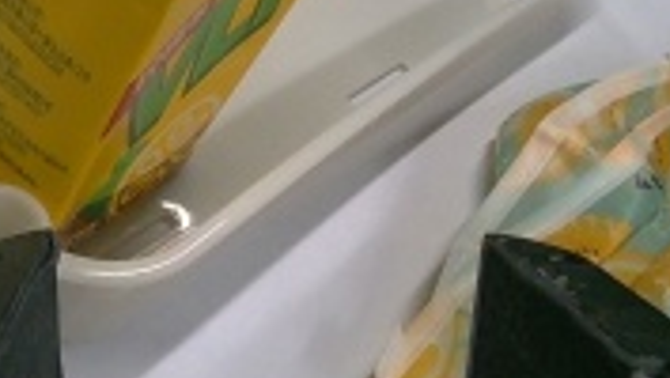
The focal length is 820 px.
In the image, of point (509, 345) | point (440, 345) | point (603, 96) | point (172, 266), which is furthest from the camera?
point (603, 96)

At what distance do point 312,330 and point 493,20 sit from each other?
106 mm

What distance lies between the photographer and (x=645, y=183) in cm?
22.4

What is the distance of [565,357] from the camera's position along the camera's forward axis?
0.292ft

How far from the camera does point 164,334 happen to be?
0.180 meters

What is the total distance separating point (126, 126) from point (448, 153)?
152 millimetres

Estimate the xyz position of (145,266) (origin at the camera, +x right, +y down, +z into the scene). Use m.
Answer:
(-0.034, 0.014, 0.142)

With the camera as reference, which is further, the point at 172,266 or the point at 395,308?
the point at 395,308

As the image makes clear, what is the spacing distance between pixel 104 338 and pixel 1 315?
96 mm

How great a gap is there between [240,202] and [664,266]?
9.7 cm

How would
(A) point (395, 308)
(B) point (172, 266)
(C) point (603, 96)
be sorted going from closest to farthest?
(B) point (172, 266)
(A) point (395, 308)
(C) point (603, 96)

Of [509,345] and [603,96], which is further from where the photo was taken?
[603,96]

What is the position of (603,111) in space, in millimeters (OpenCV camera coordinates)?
(77, -22, 264)

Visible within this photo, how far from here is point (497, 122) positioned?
29.7cm

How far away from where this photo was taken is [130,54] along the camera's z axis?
113mm

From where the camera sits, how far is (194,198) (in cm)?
20.5

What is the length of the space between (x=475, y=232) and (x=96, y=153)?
11.6 cm

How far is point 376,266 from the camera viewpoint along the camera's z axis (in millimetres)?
228

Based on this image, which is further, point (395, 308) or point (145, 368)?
point (395, 308)

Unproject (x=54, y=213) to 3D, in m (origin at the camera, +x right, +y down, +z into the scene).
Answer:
(-0.049, 0.004, 0.139)

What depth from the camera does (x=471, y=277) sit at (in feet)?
0.675

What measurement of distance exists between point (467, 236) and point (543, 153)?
32mm

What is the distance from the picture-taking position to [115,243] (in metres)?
0.183
